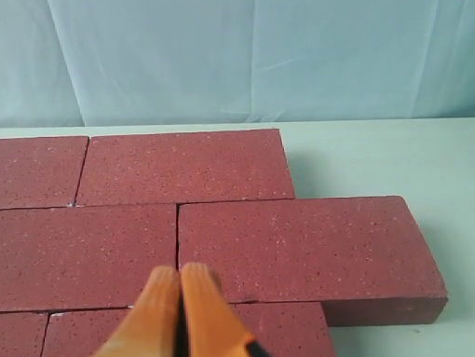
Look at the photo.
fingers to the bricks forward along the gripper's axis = 29.9 cm
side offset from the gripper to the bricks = left 12.2 cm
